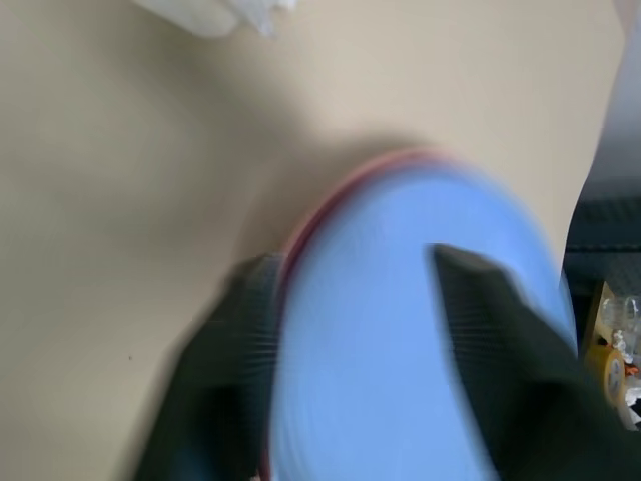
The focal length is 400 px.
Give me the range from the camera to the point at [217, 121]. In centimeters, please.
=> 15.7
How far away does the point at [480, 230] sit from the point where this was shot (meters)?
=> 0.217
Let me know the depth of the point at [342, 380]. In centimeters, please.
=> 16.4
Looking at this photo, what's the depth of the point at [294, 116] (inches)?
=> 7.0
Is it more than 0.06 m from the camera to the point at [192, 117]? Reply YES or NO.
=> YES
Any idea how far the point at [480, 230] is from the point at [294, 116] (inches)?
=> 4.7
